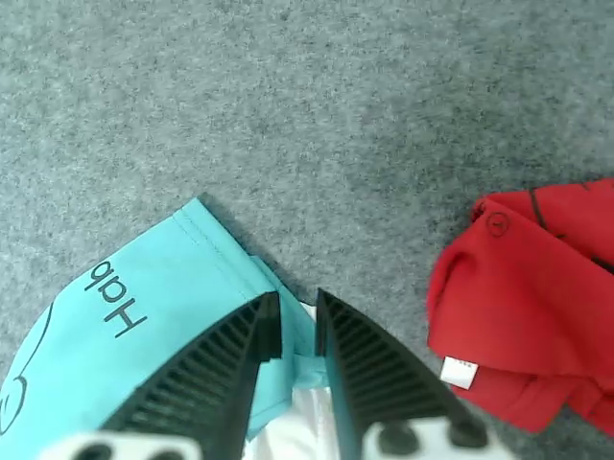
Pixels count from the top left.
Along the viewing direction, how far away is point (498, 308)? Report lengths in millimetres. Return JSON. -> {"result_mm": 209}
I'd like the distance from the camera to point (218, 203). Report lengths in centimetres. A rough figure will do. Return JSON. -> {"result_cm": 26}
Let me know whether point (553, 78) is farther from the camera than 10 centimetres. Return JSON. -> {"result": true}
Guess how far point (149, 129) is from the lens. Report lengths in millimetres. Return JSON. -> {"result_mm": 258}
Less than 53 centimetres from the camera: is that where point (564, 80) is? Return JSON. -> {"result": true}
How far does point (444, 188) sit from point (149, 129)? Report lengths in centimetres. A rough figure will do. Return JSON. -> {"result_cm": 18}
